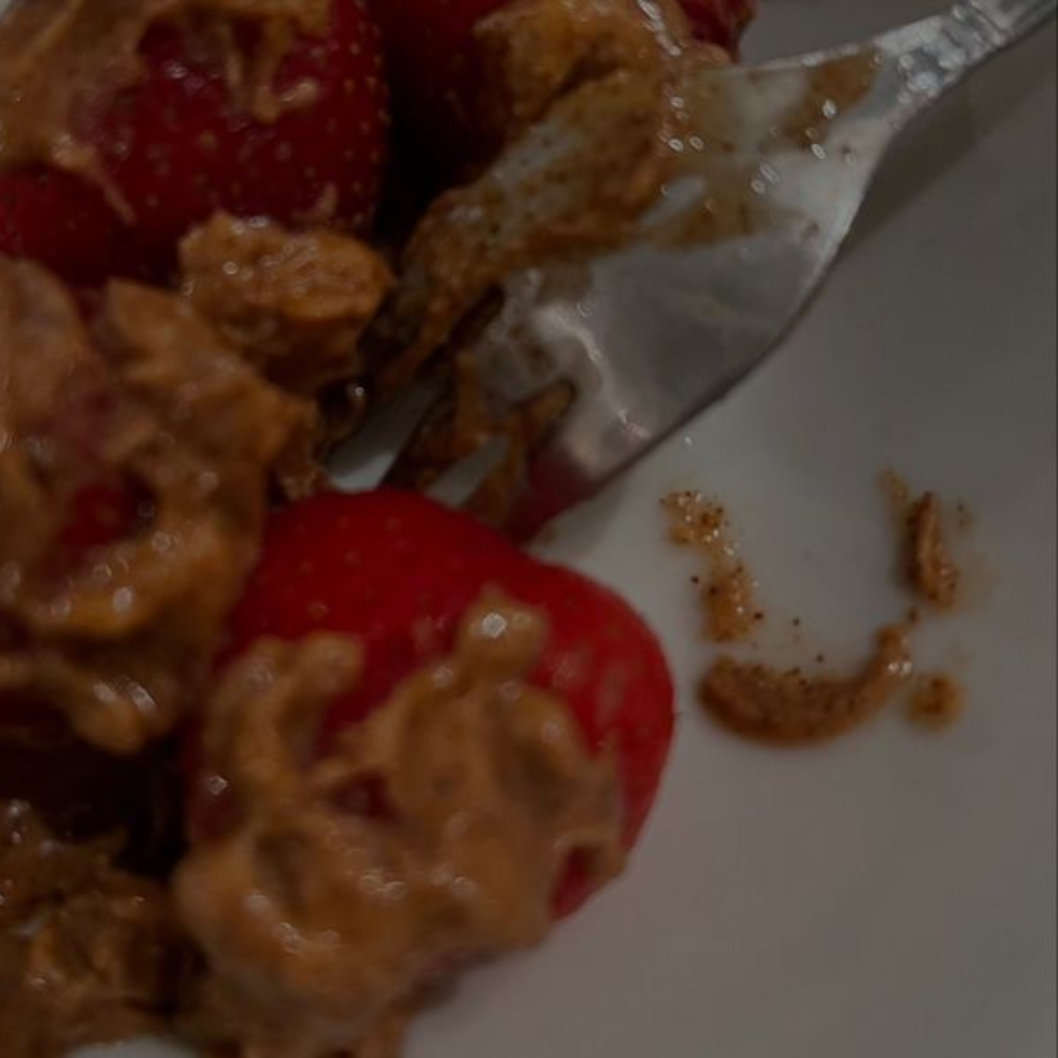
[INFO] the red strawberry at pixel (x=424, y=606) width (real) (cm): 3.0
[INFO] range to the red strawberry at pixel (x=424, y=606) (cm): 15.7
